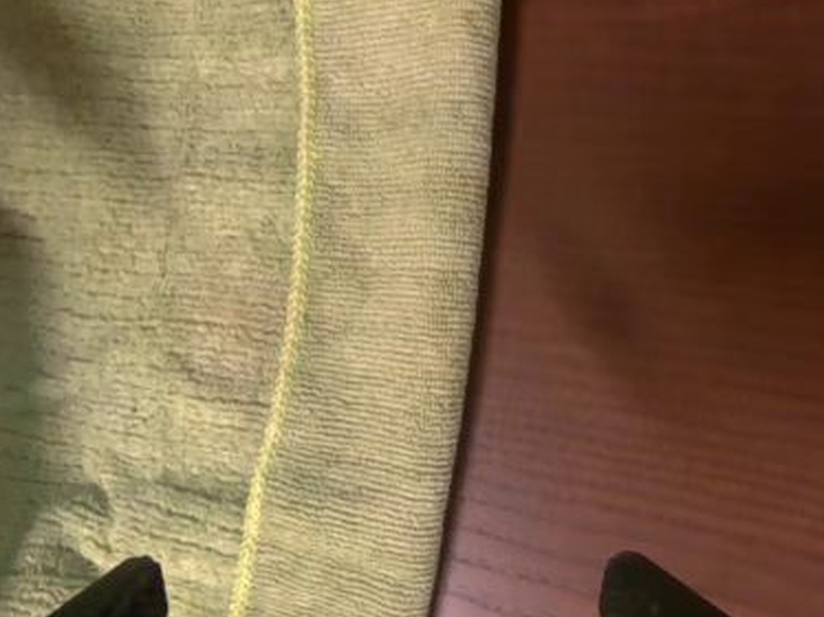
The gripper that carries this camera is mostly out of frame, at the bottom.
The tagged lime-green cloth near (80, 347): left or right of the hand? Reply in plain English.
Measured against the claw, the tagged lime-green cloth lies left.
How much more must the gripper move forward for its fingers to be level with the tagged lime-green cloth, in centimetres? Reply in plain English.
In the gripper's forward direction, the gap from the tips to the tagged lime-green cloth measures 13.5 cm.
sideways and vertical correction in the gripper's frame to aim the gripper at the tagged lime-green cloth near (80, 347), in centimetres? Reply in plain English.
To line the gripper up with the tagged lime-green cloth near (80, 347) in its own frame, it should move 9.5 cm left and 2.3 cm down.
